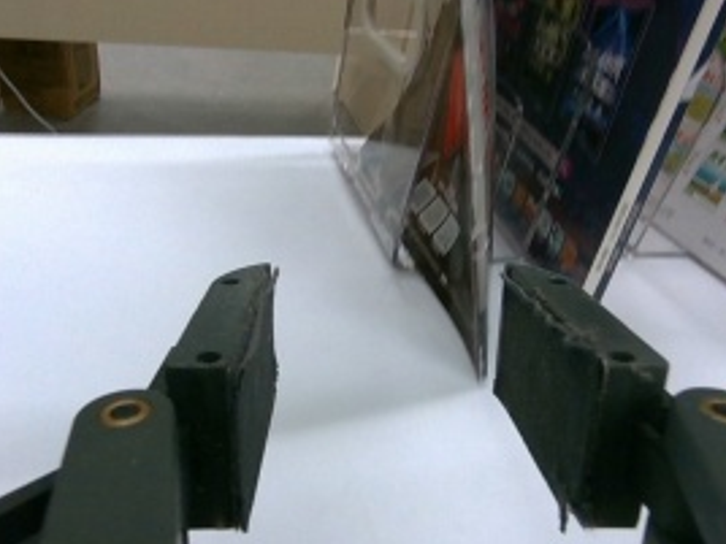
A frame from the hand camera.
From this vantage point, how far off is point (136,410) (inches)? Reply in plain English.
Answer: The distance between the lens and point (136,410) is 2.7 inches.
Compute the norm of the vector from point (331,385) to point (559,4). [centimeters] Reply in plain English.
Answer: Measured point to point, point (331,385) and point (559,4) are 22.1 centimeters apart.
